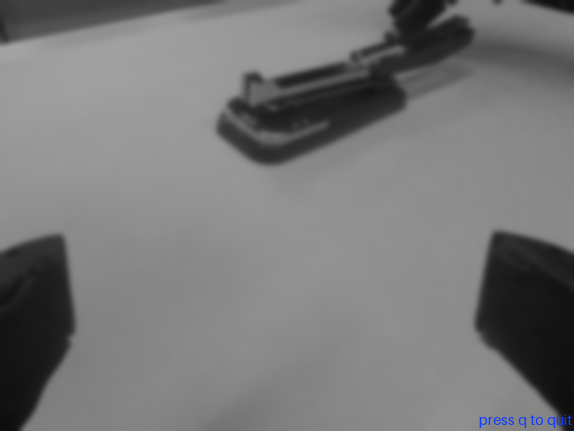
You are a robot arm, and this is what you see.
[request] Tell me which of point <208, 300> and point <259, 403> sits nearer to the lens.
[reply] Point <259, 403>.
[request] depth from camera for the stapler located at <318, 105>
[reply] Roughly 28.4 centimeters.
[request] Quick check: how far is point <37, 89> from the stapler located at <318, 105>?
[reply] Roughly 19.8 centimeters.
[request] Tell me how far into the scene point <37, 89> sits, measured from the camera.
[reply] Roughly 29.8 centimeters.
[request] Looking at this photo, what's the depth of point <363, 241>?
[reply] Roughly 22.1 centimeters.
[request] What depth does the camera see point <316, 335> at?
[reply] Roughly 17.6 centimeters.
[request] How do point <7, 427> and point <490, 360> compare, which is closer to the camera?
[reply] Point <7, 427>.
